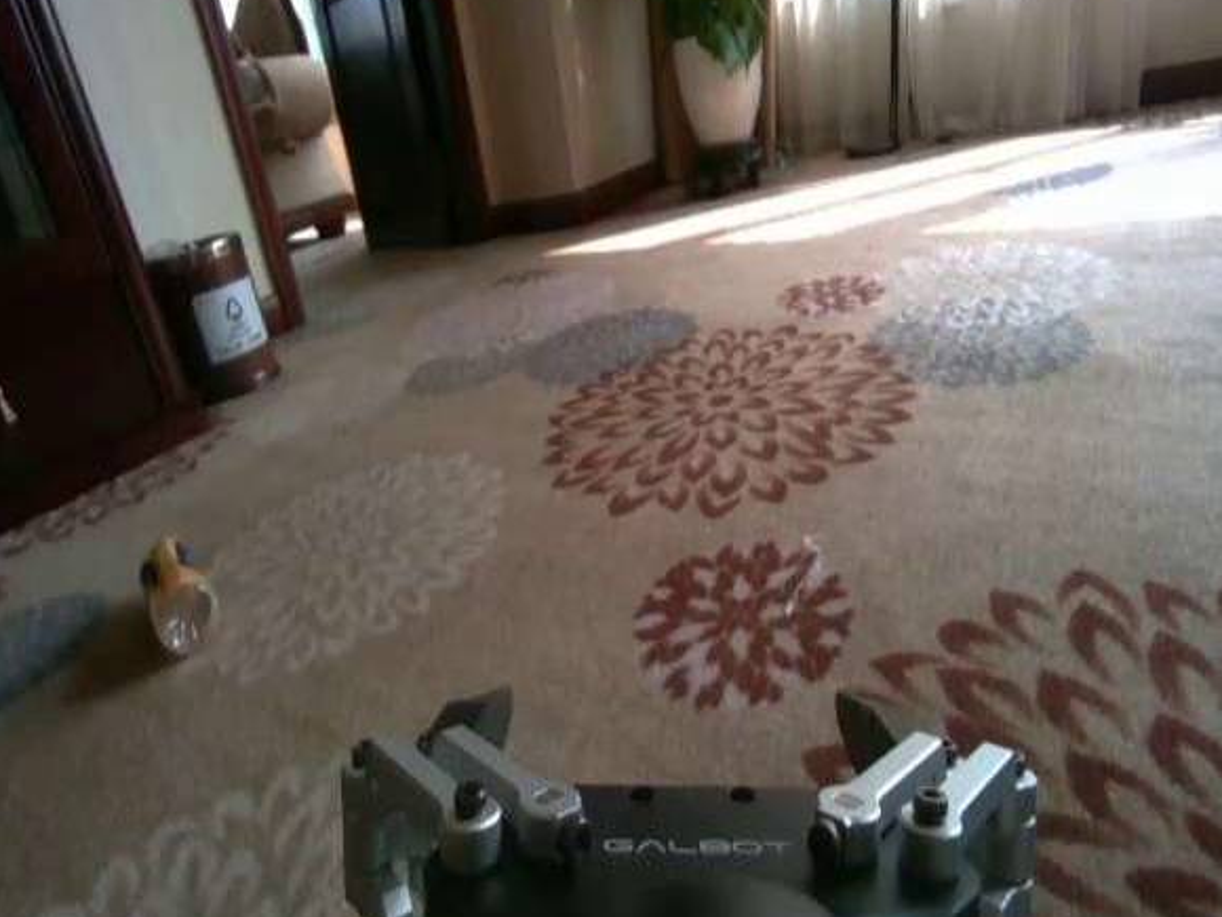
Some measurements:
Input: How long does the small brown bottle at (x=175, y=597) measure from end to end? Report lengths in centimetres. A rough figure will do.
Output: 15 cm.
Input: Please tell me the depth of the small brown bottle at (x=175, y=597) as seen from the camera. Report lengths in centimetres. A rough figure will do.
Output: 78 cm.
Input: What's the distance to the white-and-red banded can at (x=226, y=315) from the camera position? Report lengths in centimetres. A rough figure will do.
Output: 157 cm.
